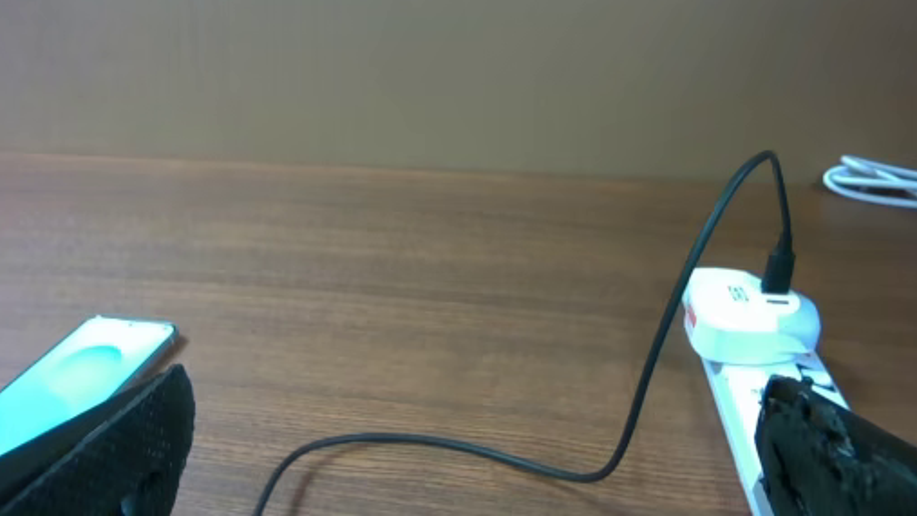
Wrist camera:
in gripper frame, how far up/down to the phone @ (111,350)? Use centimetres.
The up/down offset of the phone @ (111,350) from the tool axis, in the gripper's own frame, is 17.3 cm down.
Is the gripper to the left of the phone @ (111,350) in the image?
no
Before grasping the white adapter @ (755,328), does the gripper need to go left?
no
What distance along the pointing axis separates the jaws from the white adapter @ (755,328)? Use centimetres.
About 19.3 cm along the axis.
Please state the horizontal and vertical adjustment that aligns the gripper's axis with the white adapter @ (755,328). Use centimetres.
Move the gripper 15.3 cm right and 13.5 cm down.
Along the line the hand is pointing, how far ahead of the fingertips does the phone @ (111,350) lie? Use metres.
It's 0.217 m.
